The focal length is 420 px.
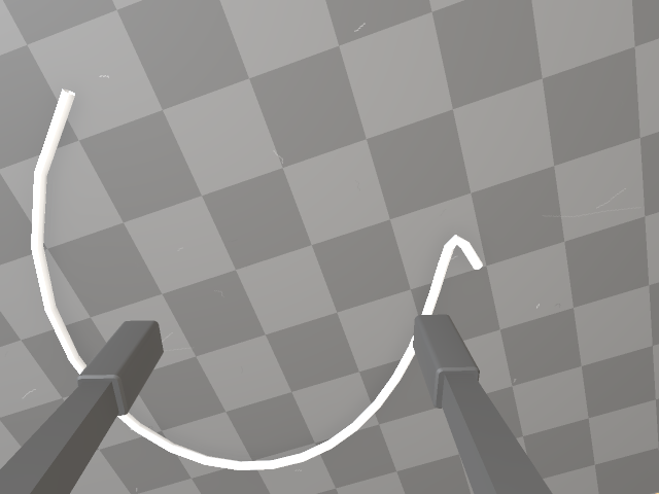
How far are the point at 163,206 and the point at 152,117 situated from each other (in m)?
0.041

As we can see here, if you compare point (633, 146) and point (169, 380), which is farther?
point (169, 380)

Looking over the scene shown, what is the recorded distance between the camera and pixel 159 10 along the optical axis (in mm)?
176

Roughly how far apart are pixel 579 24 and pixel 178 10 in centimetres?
17.1

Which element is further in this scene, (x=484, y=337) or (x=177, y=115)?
(x=484, y=337)

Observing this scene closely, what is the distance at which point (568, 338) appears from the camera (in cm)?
24.3

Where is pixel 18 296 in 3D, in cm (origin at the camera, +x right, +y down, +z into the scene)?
(-16.2, 2.6, 22.1)

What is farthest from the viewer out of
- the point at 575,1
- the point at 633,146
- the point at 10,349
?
the point at 10,349

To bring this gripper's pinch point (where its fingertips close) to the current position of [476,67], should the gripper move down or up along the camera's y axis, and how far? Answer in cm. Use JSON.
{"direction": "up", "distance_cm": 10.3}

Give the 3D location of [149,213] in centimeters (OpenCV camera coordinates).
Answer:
(-8.8, -1.6, 20.7)

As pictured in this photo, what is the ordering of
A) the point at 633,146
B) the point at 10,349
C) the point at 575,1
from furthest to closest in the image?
the point at 10,349 > the point at 633,146 > the point at 575,1

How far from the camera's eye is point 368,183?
206 millimetres

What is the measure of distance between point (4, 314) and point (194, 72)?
0.163m

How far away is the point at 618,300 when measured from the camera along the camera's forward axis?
0.235 meters

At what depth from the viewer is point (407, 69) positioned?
18.8 centimetres

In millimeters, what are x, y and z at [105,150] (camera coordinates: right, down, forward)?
(-103, -44, 196)

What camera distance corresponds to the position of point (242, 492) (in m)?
0.277

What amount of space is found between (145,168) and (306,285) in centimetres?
9.7

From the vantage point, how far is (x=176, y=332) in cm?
23.2

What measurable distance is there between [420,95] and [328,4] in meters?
0.055

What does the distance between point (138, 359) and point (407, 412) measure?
20.0 cm

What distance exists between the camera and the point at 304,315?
0.231 m

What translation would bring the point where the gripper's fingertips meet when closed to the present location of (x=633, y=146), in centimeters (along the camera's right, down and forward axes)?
(15.7, -7.1, 9.4)

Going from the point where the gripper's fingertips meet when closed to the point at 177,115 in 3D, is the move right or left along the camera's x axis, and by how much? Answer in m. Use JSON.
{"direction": "left", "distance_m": 0.058}

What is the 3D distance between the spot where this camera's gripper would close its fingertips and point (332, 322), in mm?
125

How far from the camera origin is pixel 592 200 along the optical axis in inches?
8.42
